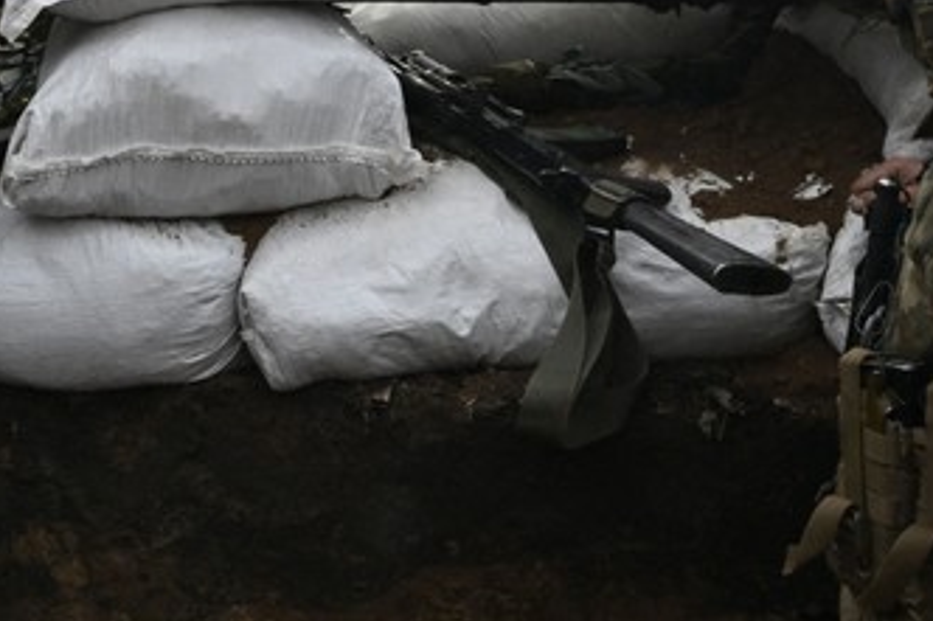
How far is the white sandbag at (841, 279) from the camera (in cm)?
311.3
